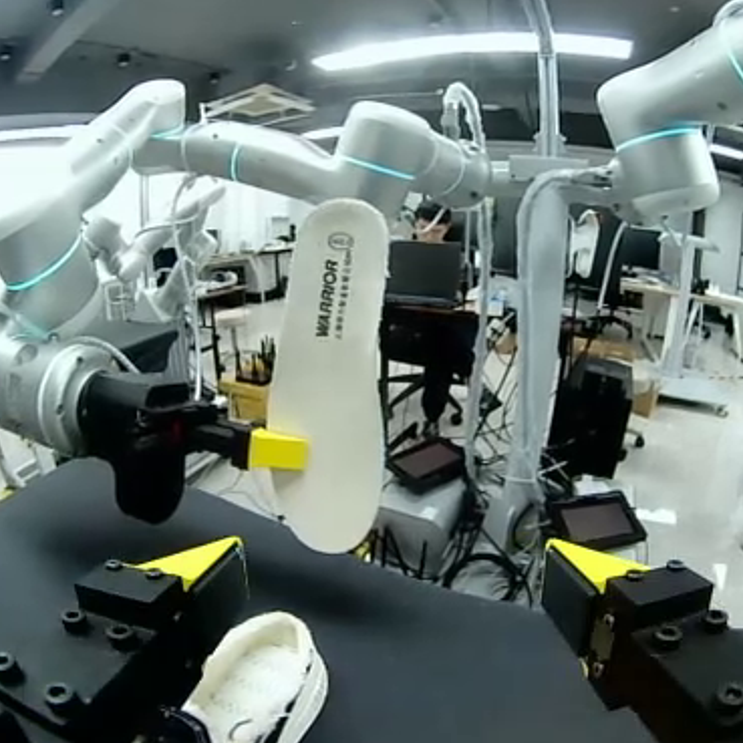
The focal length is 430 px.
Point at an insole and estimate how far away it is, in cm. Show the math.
Pixel: (323, 397)
Endpoints: (275, 375), (378, 377)
Size in the image = √((378 − 275)² + (377 − 375)²) = 103 px
True size ≈ 7.2 cm
Distance = focal length × true size / size in the image = 430 × 7.2 / 103 = 30.1 cm
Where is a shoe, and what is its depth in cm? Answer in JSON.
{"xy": [246, 699], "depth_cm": 23.7}
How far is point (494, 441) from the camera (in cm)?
158.1
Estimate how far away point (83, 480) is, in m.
0.49
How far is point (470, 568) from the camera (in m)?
1.21
